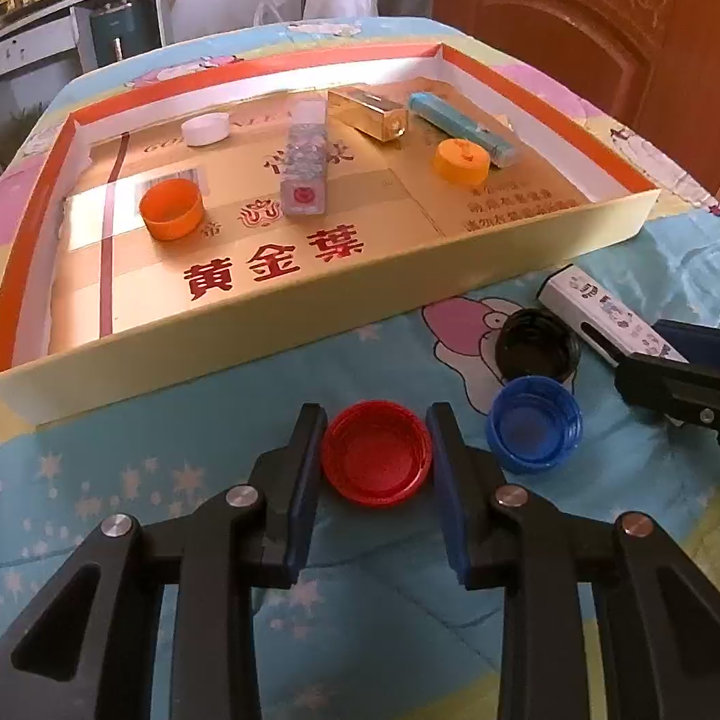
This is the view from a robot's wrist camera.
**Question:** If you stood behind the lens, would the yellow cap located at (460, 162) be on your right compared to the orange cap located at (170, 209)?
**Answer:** Yes.

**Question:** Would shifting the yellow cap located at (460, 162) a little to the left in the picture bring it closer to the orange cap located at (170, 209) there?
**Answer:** Yes.

